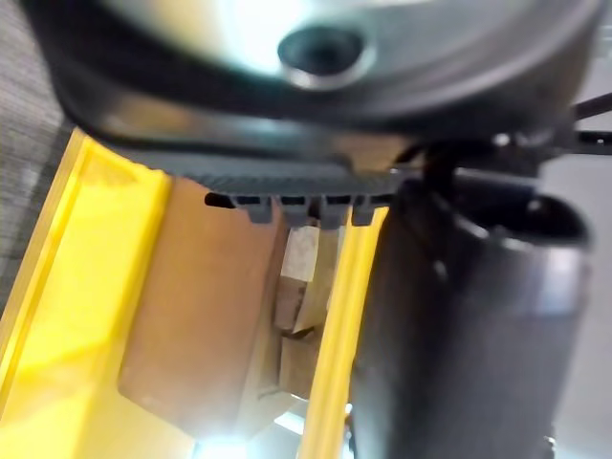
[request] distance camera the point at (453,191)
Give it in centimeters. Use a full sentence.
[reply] In this image, the depth of the point at (453,191) is roughly 5.3cm.
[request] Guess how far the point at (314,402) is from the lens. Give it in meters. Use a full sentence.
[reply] From the lens, the point at (314,402) is about 0.226m away.
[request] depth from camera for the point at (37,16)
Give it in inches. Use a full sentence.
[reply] From where the picture was taken, the point at (37,16) is about 1.5in away.
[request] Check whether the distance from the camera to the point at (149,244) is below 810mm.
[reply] Yes
